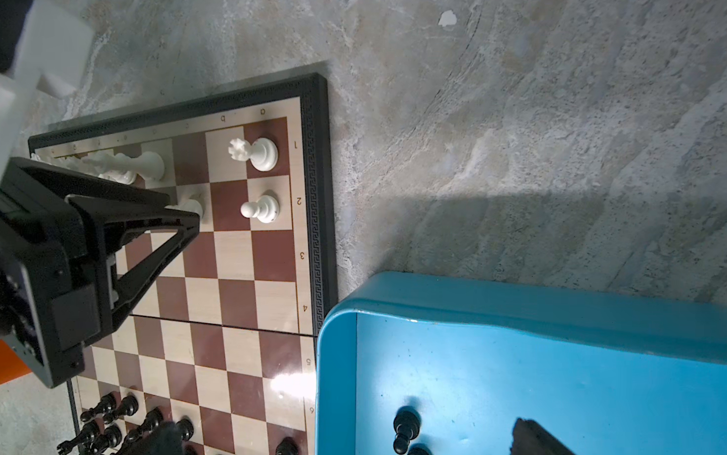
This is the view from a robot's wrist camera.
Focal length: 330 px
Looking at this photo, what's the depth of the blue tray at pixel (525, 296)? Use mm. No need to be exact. The range from the camera to the blue tray at pixel (525, 296) is 157 millimetres.
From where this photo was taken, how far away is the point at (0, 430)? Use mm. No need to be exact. Along the camera's viewing axis, the point at (0, 430) is 393 millimetres out.
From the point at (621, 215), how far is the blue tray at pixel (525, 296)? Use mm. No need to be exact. The distance from the point at (621, 215) to the blue tray at pixel (525, 296) is 56 millimetres.
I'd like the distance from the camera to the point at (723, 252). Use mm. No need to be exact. Seen from the camera, the point at (723, 252) lies at a depth of 150 millimetres.
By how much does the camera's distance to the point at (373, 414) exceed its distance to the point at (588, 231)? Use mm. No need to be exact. The difference in camera distance, the point at (373, 414) minus the point at (588, 231), is 41 millimetres.
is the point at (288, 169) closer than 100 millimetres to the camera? no
